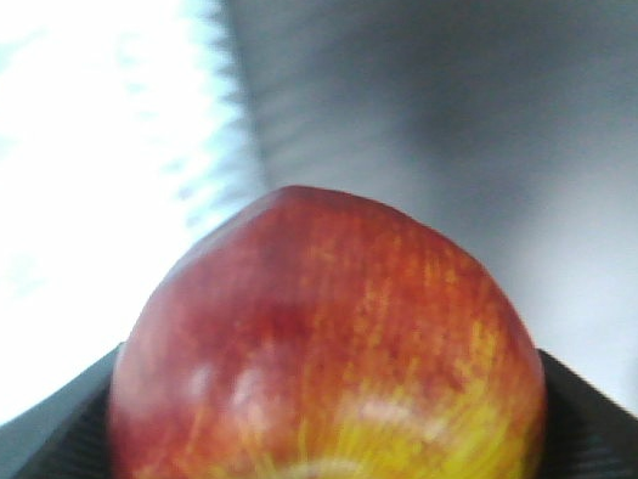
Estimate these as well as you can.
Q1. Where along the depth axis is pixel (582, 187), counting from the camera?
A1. about 25.5cm

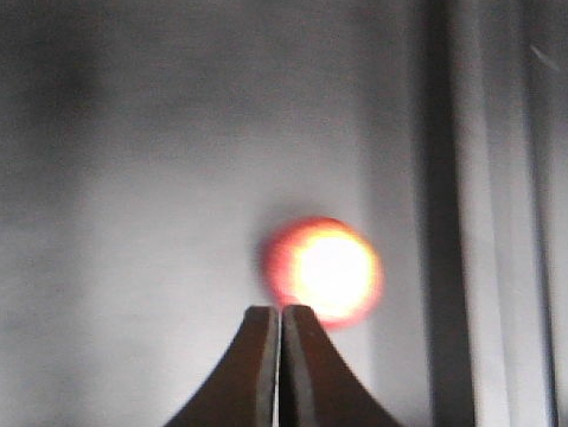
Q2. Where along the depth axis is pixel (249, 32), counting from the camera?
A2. about 45.4cm

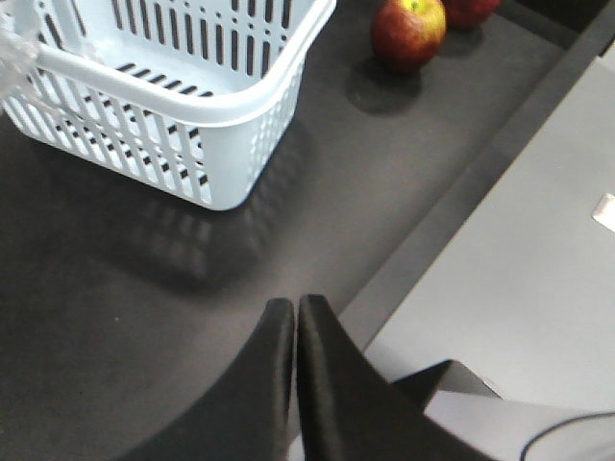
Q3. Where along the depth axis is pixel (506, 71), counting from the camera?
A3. about 55.3cm

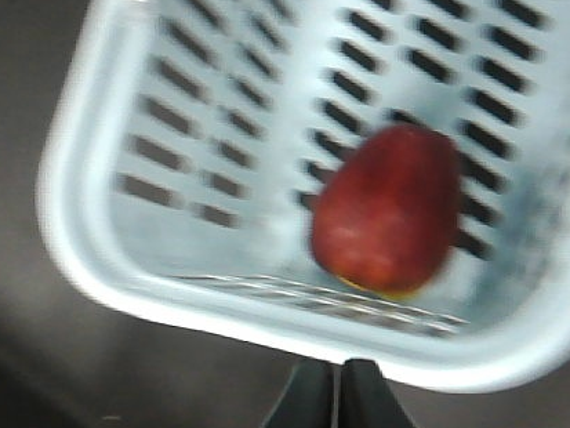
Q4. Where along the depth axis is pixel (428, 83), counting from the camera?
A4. about 37.8cm

